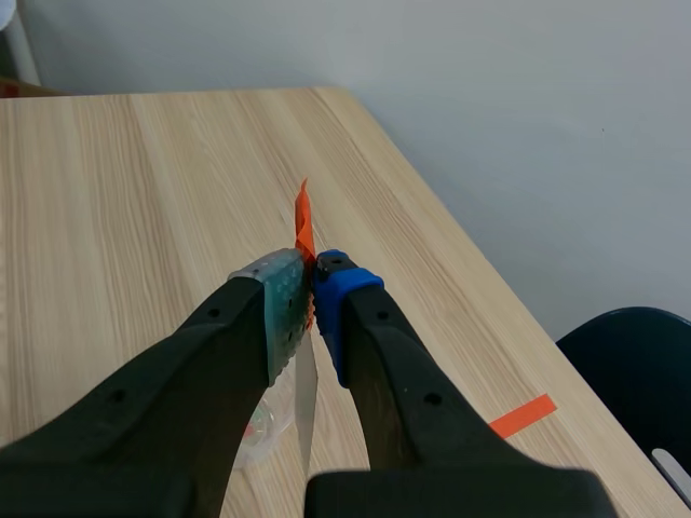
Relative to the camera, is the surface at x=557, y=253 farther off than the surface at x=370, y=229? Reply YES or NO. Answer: YES.
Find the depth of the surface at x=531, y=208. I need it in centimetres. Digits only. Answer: 95.7
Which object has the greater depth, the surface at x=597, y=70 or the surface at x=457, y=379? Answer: surface at x=597, y=70
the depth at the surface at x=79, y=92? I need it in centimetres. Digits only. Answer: 92.2
